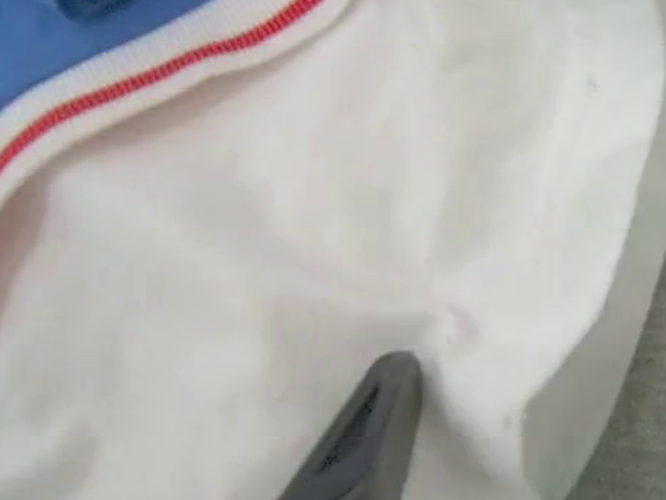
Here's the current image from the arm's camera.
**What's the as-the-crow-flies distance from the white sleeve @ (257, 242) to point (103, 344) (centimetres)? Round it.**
3 centimetres

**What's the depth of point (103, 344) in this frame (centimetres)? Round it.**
14 centimetres

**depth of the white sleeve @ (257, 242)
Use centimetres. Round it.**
13 centimetres

